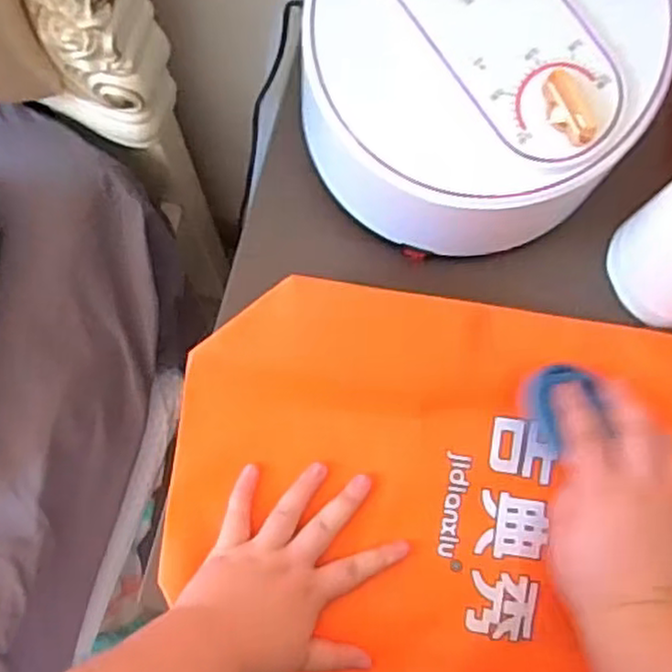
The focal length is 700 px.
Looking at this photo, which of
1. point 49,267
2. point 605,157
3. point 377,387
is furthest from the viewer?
point 49,267

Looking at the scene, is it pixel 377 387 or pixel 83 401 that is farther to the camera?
pixel 83 401

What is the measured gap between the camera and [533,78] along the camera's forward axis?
414 millimetres

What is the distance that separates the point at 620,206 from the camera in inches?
19.38

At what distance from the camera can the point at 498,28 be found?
42.1 centimetres

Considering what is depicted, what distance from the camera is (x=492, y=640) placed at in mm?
429

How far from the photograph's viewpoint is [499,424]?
470mm

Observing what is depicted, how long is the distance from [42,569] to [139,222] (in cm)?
37.9

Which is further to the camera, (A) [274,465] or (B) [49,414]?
(B) [49,414]

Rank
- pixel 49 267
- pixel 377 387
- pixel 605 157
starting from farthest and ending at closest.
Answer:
1. pixel 49 267
2. pixel 377 387
3. pixel 605 157

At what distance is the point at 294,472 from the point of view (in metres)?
0.456

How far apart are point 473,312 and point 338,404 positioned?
10.3 centimetres

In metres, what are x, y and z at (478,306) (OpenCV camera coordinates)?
(0.089, -0.015, 0.464)

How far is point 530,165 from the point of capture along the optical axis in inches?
16.00

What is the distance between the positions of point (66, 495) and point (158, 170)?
36.7 cm

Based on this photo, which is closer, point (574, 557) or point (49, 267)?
point (574, 557)

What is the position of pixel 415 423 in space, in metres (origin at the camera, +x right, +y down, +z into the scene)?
(0.052, 0.061, 0.467)

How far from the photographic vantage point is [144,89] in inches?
25.53

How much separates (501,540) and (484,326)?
0.456ft

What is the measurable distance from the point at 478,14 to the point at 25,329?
483 millimetres

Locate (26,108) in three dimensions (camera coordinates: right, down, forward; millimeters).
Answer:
(-303, -214, 715)

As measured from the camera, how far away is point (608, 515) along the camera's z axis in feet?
1.353

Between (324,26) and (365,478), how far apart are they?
0.854 feet
